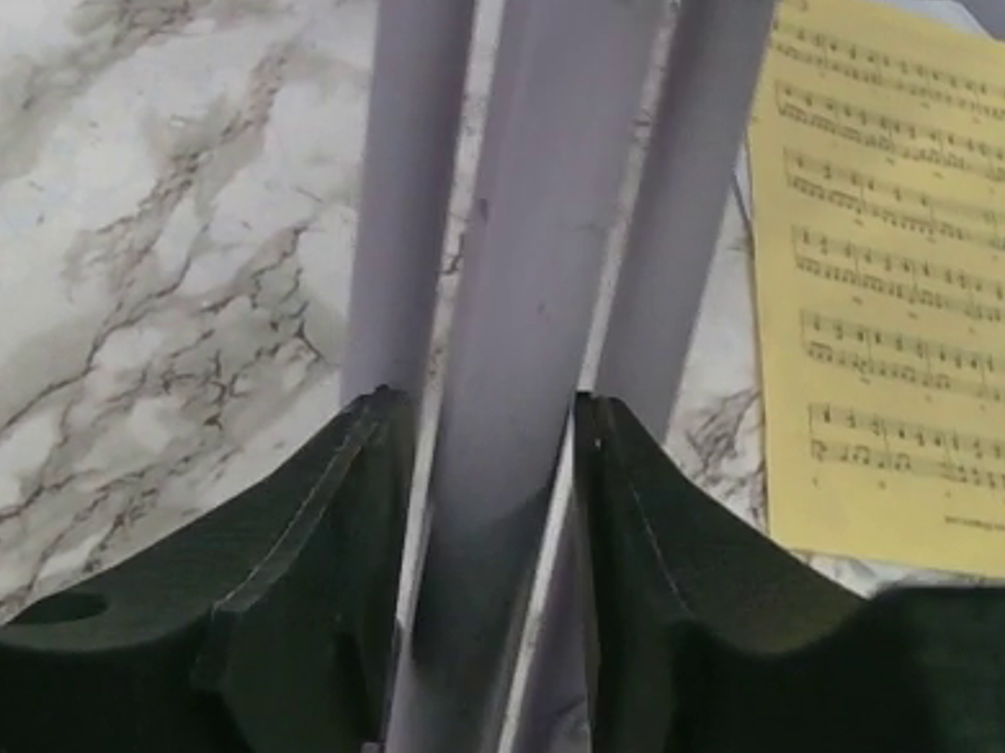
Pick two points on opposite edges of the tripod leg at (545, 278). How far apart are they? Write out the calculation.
True size ≈ 1.6 cm
Edges: (472, 262), (595, 290)
Size in the image = √((595 − 472)² + (290 − 262)²) = 126 px
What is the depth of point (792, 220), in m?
0.439
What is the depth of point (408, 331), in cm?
14.6
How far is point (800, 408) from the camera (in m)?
0.394
